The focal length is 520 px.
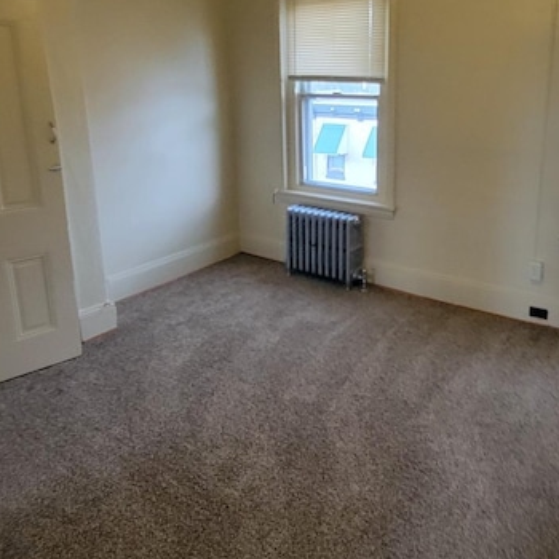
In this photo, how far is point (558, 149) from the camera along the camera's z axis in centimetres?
286

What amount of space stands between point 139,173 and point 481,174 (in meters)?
2.39

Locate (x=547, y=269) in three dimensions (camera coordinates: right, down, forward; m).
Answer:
(1.67, -0.07, 3.14)

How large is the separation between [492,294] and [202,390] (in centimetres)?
194

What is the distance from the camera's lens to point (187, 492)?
86.7 inches

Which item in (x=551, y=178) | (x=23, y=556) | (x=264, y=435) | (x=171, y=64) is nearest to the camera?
(x=23, y=556)

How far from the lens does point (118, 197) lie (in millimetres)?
3758

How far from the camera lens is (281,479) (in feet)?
7.29

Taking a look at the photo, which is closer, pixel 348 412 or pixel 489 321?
pixel 348 412

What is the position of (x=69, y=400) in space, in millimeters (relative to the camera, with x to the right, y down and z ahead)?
(-1026, 572, 2839)

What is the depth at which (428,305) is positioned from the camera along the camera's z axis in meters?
3.61

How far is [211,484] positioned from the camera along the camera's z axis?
2.23 metres

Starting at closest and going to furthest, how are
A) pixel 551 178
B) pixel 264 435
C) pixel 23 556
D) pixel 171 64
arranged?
pixel 23 556 → pixel 264 435 → pixel 551 178 → pixel 171 64

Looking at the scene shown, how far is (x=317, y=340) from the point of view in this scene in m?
3.24

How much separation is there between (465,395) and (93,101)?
288 centimetres

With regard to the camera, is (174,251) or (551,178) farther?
(174,251)

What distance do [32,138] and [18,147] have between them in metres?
0.08

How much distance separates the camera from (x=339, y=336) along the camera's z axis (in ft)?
10.8

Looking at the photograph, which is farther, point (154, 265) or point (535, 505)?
point (154, 265)

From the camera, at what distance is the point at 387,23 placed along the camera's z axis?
3252 mm

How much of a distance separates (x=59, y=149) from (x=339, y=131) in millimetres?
1940

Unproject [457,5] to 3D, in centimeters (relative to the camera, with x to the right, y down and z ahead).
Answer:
(110, -170, 294)

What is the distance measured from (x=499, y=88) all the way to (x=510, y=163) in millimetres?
468
